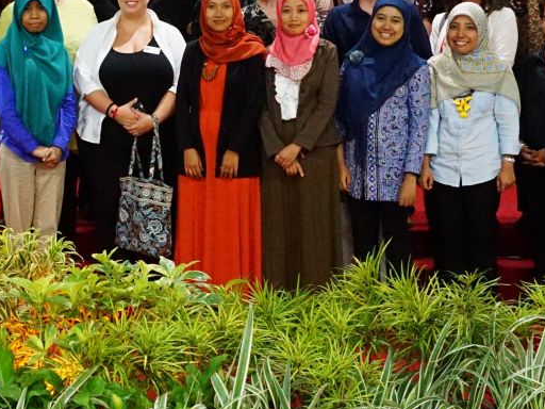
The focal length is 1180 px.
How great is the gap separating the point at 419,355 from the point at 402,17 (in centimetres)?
139

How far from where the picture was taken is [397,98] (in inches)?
176

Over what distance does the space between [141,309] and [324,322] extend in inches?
21.2

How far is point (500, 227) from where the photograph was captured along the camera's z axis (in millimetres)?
5422

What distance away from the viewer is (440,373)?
3538mm

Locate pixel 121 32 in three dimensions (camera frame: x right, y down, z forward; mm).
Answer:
(-595, -680, 4613)

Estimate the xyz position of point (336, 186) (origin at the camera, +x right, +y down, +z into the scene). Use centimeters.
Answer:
(24, -7, 451)

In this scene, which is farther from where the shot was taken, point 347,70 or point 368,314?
point 347,70

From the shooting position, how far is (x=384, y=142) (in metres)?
4.46

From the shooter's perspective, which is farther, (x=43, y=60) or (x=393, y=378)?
(x=43, y=60)

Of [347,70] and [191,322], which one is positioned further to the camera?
[347,70]

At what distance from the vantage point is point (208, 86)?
445 centimetres

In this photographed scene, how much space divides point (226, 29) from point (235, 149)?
0.45 meters

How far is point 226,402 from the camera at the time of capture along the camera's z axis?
314 centimetres

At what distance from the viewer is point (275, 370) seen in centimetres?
333

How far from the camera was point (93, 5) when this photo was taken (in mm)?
5268

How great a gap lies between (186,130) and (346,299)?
1111mm

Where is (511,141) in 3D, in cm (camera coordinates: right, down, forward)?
(89, -24, 457)

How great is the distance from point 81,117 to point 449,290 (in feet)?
5.47

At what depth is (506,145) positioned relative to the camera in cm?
457

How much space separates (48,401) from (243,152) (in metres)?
1.65
